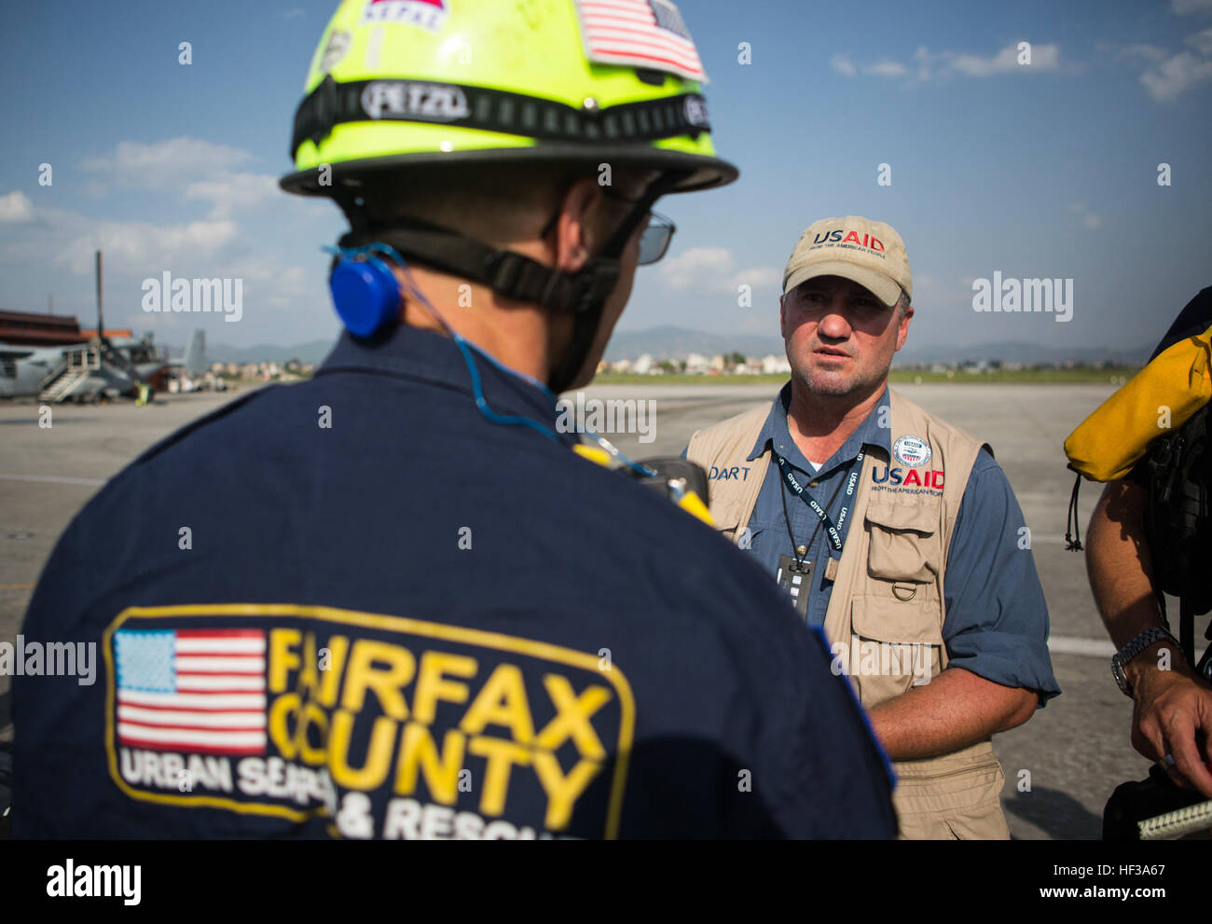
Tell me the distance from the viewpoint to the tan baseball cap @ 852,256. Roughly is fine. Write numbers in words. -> one hundred sixty-one centimetres
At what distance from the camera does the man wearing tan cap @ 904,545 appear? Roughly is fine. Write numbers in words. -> one hundred forty-six centimetres
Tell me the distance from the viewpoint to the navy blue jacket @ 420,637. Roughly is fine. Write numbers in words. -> seventy-four centimetres
